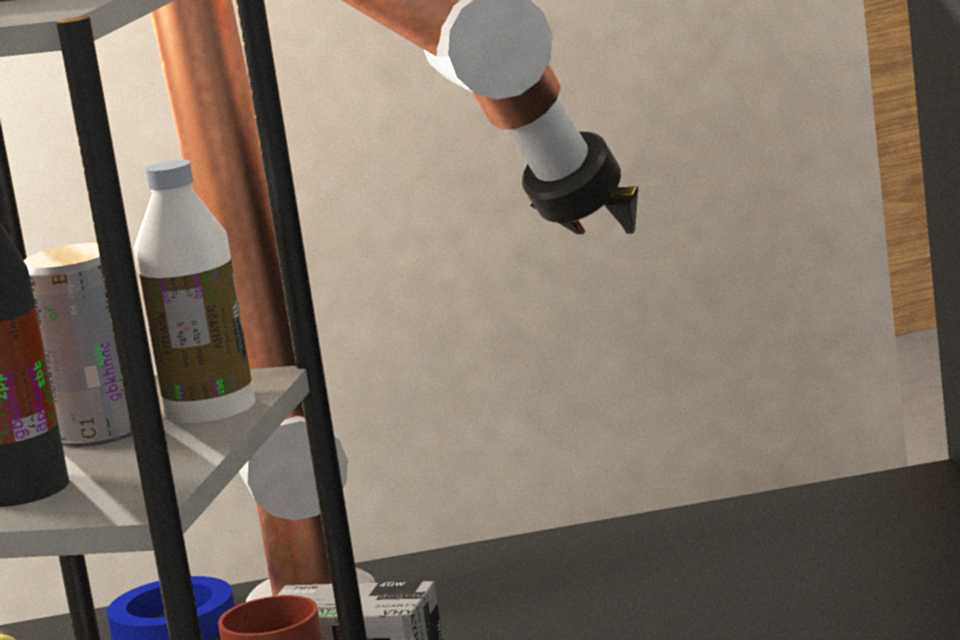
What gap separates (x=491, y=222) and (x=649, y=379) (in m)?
0.231

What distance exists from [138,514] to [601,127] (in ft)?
3.384

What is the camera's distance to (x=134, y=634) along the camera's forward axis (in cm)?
206.5

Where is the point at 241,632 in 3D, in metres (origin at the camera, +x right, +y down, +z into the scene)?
(-0.185, 0.242, 1.880)

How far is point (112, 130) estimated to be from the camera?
2.310m

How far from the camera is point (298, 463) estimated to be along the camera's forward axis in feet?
6.510

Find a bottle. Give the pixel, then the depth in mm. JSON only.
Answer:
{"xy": [191, 302], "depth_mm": 1579}

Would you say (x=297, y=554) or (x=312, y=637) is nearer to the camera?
(x=312, y=637)

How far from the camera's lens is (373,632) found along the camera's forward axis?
188.2cm

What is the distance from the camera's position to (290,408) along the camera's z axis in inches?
65.00

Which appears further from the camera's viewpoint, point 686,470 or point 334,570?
point 686,470

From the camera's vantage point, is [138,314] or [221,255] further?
[221,255]

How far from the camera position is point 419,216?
2368mm

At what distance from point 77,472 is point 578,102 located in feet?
3.117

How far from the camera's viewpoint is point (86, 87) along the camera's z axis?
52.66 inches

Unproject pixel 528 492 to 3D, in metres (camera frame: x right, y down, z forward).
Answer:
(0.049, 0.174, 2.453)

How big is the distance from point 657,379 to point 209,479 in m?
1.011

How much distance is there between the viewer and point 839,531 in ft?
6.935
